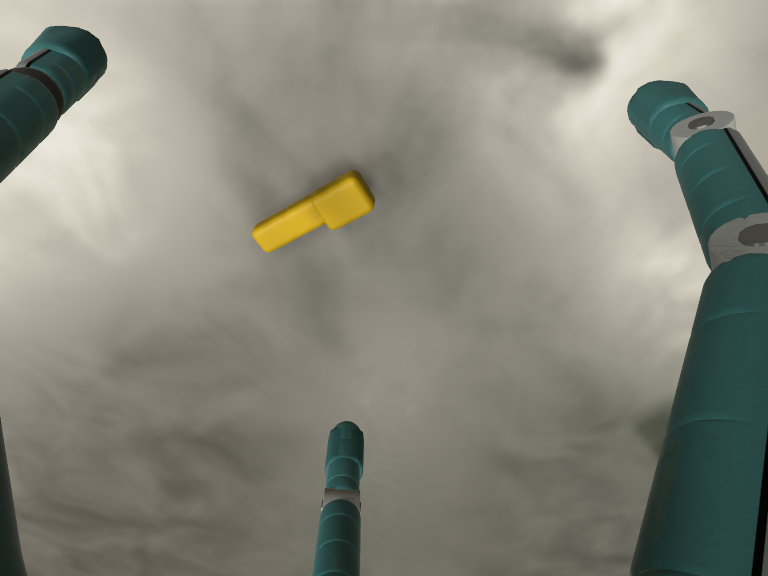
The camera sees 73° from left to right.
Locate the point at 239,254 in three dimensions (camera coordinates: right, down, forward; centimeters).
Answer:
(-6.7, -1.6, 24.2)

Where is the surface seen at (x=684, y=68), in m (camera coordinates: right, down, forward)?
(0.108, -0.079, 0.188)

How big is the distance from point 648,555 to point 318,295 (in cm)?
21.1

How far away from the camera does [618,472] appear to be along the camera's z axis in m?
0.319

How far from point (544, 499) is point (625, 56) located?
26.8 centimetres

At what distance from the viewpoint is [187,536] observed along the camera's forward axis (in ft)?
1.264

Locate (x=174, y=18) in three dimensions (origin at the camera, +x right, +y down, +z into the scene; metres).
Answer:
(-0.075, -0.096, 0.187)

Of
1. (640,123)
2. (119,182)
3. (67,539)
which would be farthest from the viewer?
(67,539)

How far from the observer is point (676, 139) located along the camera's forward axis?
121 mm

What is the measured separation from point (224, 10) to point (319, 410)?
0.206 meters

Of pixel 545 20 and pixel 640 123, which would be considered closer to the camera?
pixel 640 123

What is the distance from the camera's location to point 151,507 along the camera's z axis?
1.200 ft

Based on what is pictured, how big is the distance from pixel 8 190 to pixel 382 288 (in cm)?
17.1

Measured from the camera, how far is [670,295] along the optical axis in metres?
0.244

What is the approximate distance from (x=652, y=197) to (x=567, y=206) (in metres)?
0.034

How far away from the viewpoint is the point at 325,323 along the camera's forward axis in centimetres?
26.3

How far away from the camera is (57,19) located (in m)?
0.189

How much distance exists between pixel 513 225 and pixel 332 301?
0.093m

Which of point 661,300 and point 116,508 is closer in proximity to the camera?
point 661,300

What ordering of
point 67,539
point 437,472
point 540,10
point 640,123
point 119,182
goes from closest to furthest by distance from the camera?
point 640,123 → point 540,10 → point 119,182 → point 437,472 → point 67,539

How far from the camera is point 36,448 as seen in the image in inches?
13.13

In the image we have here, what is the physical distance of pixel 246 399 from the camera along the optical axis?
0.978 ft

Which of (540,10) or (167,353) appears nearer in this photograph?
(540,10)
